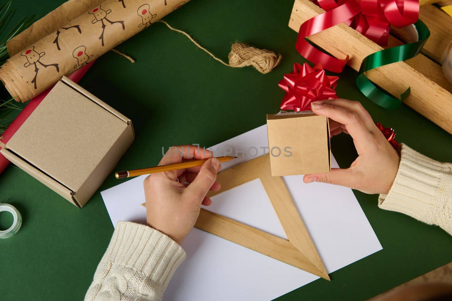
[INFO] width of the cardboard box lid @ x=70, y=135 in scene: 14.1 cm
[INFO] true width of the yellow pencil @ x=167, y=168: 0.7 cm
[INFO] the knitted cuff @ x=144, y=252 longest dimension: 9.9 cm
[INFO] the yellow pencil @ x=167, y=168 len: 17.0 cm
